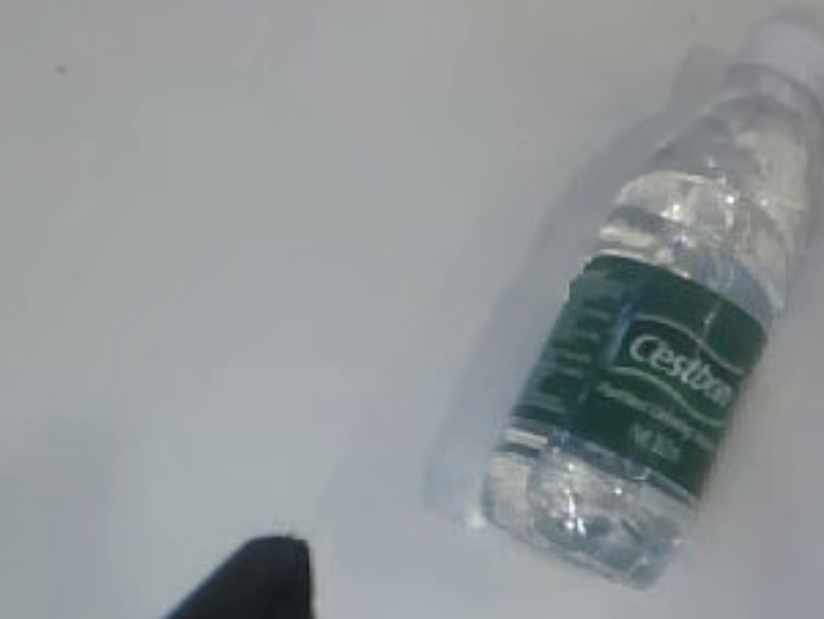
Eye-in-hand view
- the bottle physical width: 55 millimeters
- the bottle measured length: 178 millimeters
